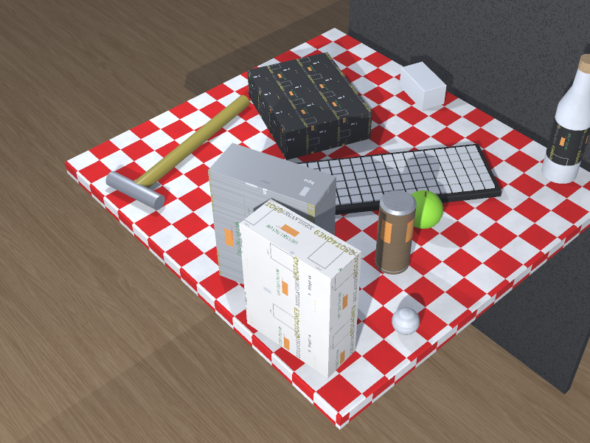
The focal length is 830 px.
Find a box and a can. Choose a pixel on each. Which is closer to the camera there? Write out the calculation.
Box: pixel (422, 86), depth ≈ 155.8 cm
Can: pixel (394, 232), depth ≈ 120.9 cm
Depths: 120.9 < 155.8
Closer: can
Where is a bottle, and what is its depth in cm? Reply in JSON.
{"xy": [569, 129], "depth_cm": 134.6}
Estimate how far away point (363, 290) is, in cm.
125.6
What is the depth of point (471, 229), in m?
1.35
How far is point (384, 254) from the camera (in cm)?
124.9
